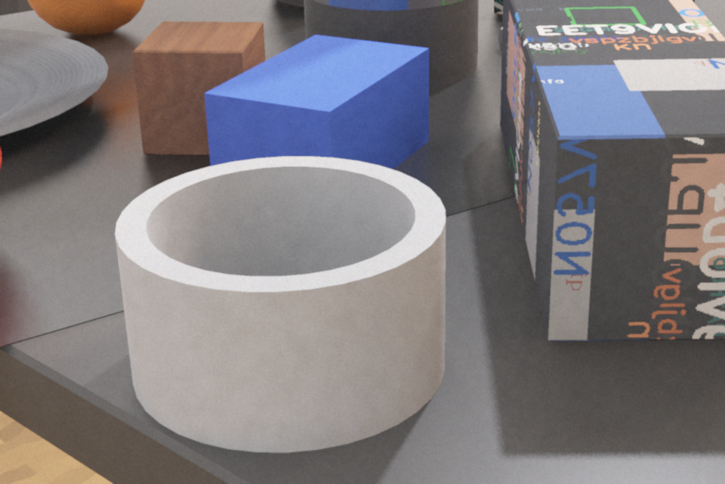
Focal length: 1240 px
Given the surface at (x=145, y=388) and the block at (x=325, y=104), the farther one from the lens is the block at (x=325, y=104).
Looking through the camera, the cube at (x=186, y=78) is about 51.3 centimeters away.
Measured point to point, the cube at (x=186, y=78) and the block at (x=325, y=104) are 8.3 centimeters apart.
